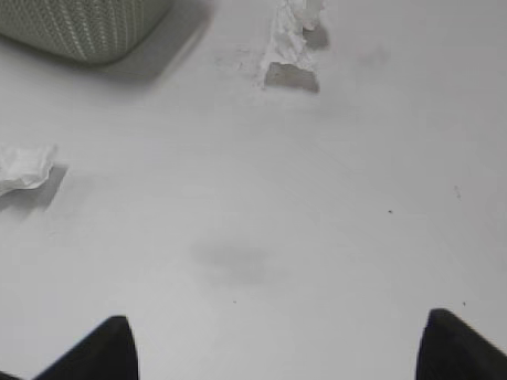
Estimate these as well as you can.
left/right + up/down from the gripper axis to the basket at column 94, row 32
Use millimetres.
left: 132, then up: 49
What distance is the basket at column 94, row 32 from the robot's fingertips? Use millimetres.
364
